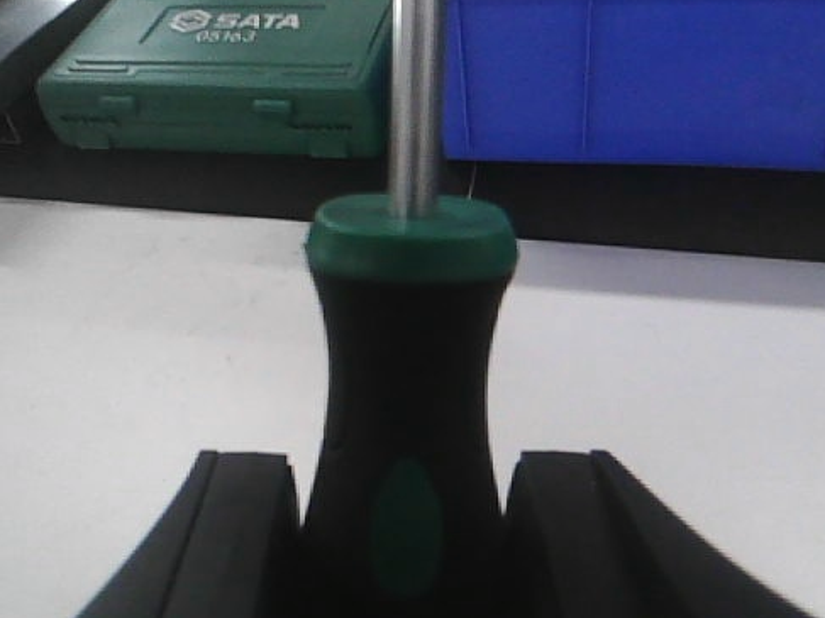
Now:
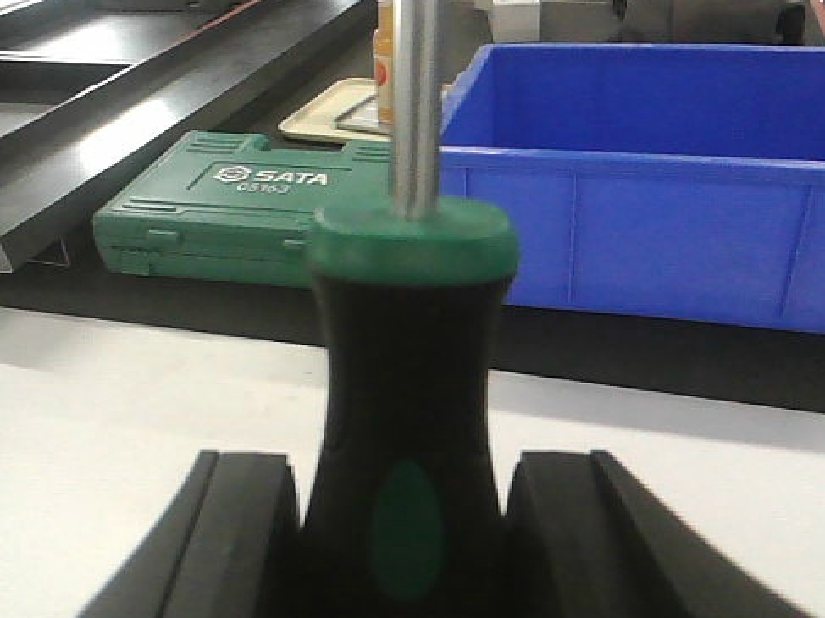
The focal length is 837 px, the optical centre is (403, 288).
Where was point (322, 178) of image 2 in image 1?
[293, 20]
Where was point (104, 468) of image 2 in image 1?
[80, 373]
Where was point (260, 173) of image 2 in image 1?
[221, 18]
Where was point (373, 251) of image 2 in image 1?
moved
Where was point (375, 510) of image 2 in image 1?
moved
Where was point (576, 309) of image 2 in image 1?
[592, 160]
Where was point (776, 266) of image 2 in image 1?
out of view
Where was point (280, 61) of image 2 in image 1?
out of view
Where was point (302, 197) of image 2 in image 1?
[271, 45]
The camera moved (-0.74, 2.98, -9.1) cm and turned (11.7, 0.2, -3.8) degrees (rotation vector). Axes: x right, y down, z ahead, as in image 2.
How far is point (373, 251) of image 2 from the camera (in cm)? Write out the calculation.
In image 1: it moved, so can't triangulate
Depth ≈ 9.2 cm
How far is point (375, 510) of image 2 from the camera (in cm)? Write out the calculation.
In image 1: it moved, so can't triangulate
Depth ≈ 9.9 cm
